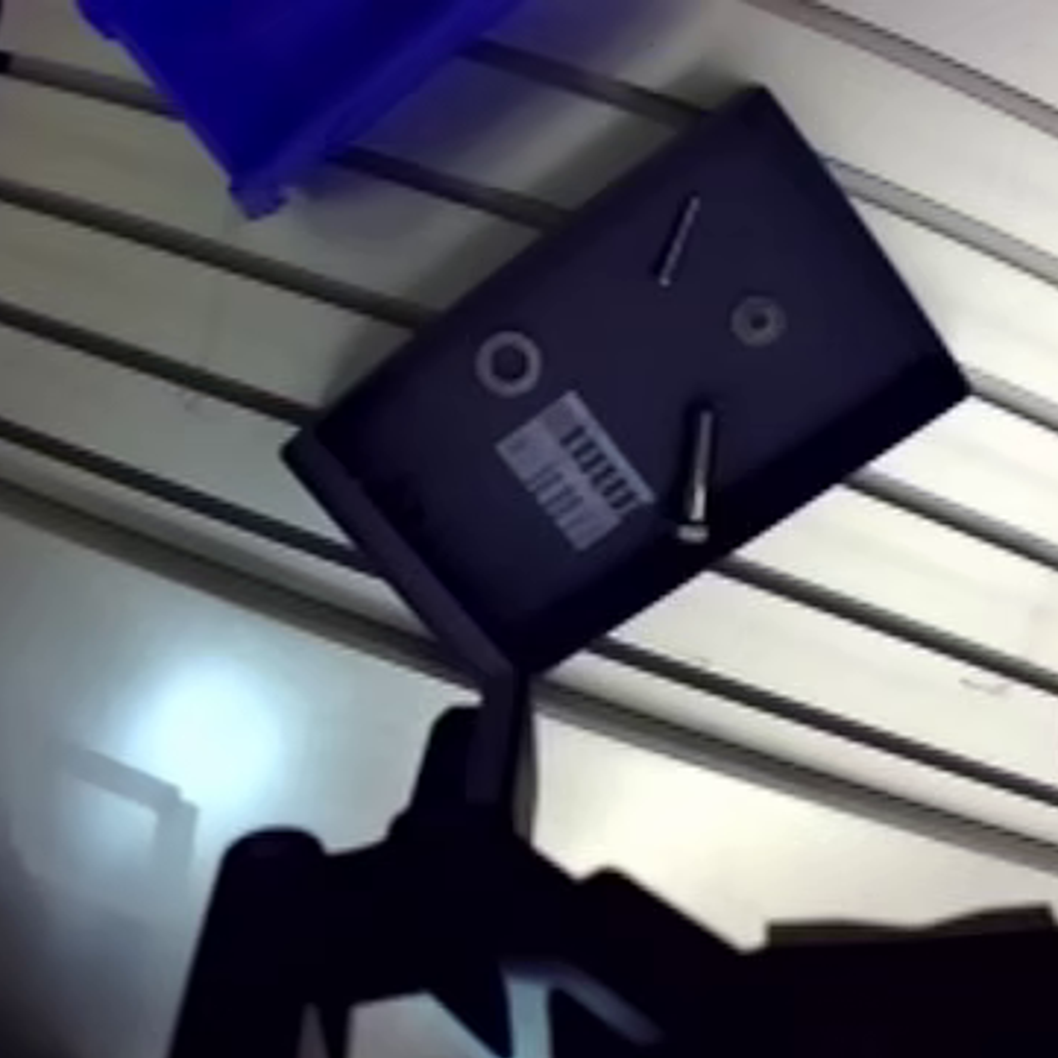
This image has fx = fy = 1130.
In the real world, how wide is the white label at (572, 470)? (Unit: mm) No need to be exact.
=> Around 36 mm across.
Checking: how far is the white label at (572, 470) from the blue bin at (271, 77)? (Unit: mm) No need to be exact.
=> It's about 182 mm.
how long is the white label at (572, 470) actually, not in the image
(Unit: mm) No need to be exact.
=> Probably 51 mm.
Give me the range from the camera to the tray at (420, 485). (Unit: mm) No need to be exact.
=> About 415 mm.
Could you estimate how far the white label at (572, 470) is from the camera? (Unit: mm) No need to be exact.
=> About 408 mm.
